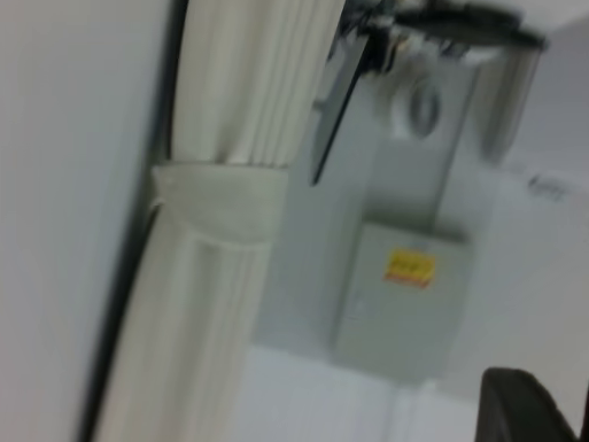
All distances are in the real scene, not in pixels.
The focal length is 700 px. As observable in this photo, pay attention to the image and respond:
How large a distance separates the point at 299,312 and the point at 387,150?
0.851 metres

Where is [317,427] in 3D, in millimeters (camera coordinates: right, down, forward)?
(109, 987, 3328)

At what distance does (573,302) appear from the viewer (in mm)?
3117

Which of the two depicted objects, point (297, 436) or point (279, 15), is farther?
point (297, 436)

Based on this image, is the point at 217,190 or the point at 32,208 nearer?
the point at 32,208

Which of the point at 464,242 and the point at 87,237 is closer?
the point at 87,237

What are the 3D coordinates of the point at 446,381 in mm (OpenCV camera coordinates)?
(696, 740, 3226)

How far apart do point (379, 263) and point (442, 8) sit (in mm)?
1671

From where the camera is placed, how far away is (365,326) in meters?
3.184

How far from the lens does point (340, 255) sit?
319.7cm

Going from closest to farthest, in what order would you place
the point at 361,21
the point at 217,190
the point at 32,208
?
the point at 32,208 < the point at 217,190 < the point at 361,21

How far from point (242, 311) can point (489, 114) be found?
95.24 inches

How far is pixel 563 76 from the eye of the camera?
2756mm

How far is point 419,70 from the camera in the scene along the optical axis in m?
2.963

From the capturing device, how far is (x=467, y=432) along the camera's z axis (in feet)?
10.657

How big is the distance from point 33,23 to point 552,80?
260.5cm

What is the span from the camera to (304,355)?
3285 mm

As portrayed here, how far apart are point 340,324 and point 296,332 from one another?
21.3 cm

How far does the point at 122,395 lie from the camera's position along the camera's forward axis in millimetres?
875

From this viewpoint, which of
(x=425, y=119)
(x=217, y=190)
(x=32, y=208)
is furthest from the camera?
(x=425, y=119)

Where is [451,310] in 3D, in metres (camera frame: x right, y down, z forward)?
(0.701, 0.401, 3.132)

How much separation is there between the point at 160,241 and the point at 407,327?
2464mm

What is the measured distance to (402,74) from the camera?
9.834 ft
